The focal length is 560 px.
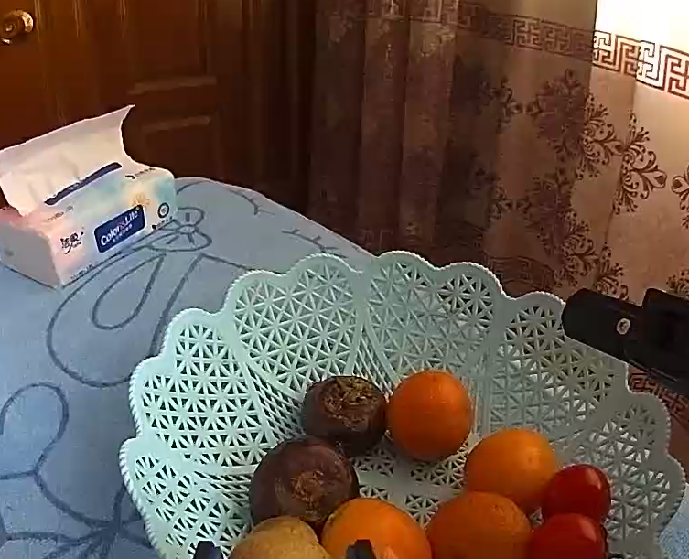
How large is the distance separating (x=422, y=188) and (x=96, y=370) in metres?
0.686

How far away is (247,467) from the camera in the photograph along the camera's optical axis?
226 millimetres

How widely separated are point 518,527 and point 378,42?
0.799 m

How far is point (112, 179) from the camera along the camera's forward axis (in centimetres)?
40.5

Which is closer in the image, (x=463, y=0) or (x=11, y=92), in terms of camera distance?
(x=463, y=0)

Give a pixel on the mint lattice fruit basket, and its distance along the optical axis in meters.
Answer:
[289,331], 0.277 meters

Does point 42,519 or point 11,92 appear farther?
point 11,92

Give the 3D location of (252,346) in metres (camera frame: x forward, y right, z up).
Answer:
(0.264, -0.043, -0.031)

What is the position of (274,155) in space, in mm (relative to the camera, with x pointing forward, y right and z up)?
(1257, -151, 287)

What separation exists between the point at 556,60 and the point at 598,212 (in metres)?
0.267

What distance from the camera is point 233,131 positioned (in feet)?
3.942

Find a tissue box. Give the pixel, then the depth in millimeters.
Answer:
(83, 221), 369 millimeters

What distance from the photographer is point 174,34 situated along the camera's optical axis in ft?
3.491

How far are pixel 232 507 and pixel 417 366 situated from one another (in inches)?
4.94

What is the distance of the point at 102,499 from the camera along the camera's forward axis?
21.1 cm

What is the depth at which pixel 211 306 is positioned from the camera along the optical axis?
1.120 feet

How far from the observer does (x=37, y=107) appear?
1016 mm

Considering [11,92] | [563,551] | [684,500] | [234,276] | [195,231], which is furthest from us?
[11,92]

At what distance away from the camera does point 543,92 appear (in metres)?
0.805
